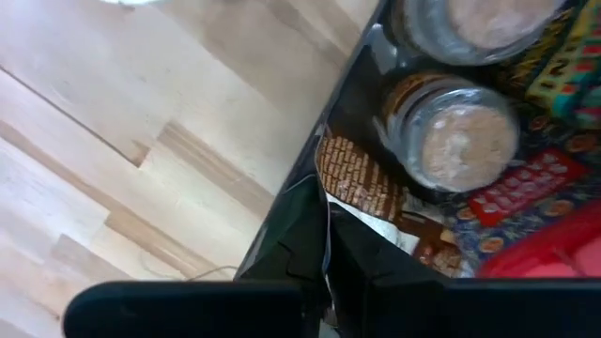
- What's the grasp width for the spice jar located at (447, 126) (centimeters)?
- 5.2 centimeters
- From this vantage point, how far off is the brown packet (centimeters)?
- 13.1 centimeters
